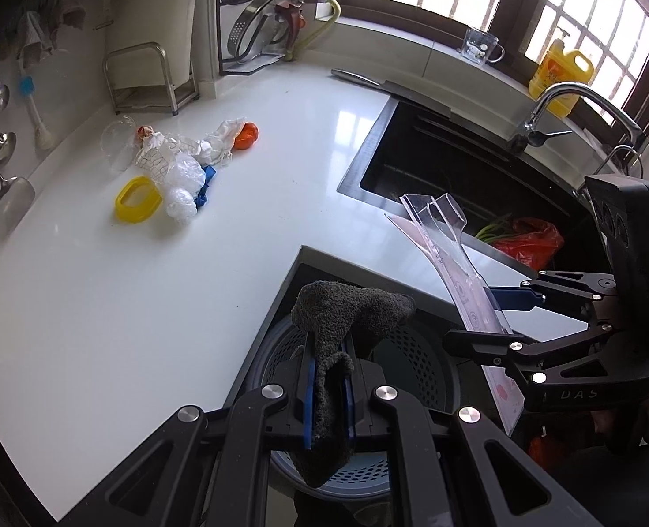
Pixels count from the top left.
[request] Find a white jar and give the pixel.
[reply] I don't see the white jar anywhere in the frame.
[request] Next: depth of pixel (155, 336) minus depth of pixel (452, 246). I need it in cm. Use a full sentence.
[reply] Pixel (155, 336) is more remote from the camera than pixel (452, 246) by 3.6cm.
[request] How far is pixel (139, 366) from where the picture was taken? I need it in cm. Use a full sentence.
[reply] From the viewpoint of this photo, pixel (139, 366) is 20.2cm away.
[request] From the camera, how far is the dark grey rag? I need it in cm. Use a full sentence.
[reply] The camera's distance to the dark grey rag comes out to 11.2cm.
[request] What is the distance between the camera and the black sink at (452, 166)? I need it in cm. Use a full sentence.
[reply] In camera coordinates, the black sink at (452, 166) has a depth of 60.5cm.
